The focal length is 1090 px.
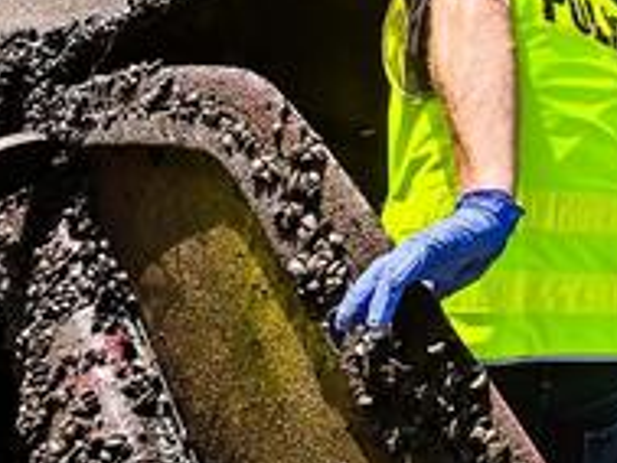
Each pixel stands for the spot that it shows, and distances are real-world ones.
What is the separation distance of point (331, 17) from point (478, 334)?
128cm

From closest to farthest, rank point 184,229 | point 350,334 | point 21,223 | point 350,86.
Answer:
point 350,334 → point 184,229 → point 21,223 → point 350,86

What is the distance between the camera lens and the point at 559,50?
1917 millimetres

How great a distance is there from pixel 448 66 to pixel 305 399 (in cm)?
58

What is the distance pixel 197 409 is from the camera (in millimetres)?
1886

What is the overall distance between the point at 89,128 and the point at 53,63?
1.23ft

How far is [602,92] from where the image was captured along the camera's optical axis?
196cm

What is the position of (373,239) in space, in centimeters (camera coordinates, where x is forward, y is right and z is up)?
(161, 10, -1)

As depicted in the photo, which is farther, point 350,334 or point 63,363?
point 63,363

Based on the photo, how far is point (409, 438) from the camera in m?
1.48

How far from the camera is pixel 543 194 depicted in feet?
6.19

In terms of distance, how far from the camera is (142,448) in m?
1.90

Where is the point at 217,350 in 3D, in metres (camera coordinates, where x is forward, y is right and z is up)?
(1.85, -0.14, -0.19)

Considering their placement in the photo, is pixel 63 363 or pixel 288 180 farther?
pixel 63 363

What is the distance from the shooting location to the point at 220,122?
71.1 inches

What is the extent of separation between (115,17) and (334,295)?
1.19 metres

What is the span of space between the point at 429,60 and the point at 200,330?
1.95 feet

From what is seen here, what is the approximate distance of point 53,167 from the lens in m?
2.25

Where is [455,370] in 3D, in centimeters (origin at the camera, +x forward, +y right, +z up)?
(147, 20, -18)

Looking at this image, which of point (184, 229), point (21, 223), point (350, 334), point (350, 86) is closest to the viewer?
point (350, 334)

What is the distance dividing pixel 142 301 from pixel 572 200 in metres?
0.78

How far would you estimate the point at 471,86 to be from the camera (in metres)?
1.75

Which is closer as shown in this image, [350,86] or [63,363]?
[63,363]
